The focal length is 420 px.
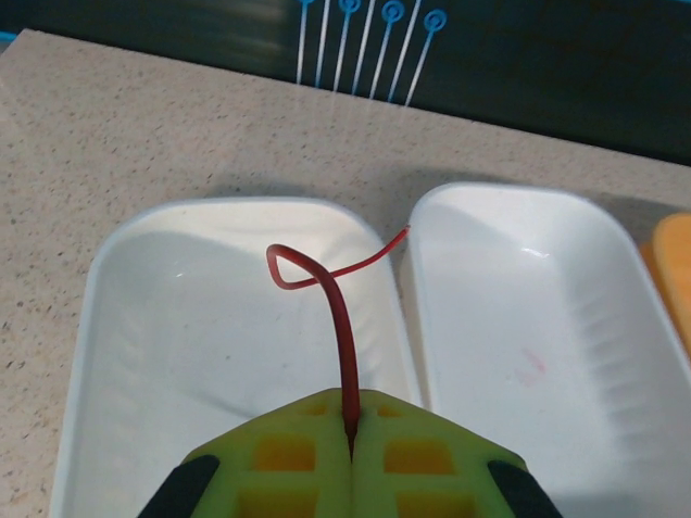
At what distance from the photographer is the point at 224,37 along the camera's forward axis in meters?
0.384

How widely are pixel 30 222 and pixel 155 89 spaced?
16.1 cm

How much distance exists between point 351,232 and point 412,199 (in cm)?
11.6

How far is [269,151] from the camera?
36.4 cm

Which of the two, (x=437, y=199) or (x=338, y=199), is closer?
(x=437, y=199)

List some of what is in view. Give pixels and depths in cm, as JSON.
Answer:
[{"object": "white tray", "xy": [185, 358], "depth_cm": 26.5}]

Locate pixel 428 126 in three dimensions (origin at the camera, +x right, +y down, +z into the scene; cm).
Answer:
(8.1, -12.9, 41.2)

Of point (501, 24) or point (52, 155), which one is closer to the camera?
point (52, 155)

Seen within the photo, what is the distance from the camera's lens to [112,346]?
226 millimetres

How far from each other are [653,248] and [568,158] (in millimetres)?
165

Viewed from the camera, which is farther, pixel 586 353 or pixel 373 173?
pixel 373 173

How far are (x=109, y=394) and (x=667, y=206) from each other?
1.622 ft

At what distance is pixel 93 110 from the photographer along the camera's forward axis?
0.357m

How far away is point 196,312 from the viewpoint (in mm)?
280

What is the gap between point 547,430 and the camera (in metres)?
0.277

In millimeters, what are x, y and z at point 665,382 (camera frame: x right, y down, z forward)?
(196, 76, 256)

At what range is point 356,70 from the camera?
399 mm

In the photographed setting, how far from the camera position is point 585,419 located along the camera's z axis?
28.5 centimetres
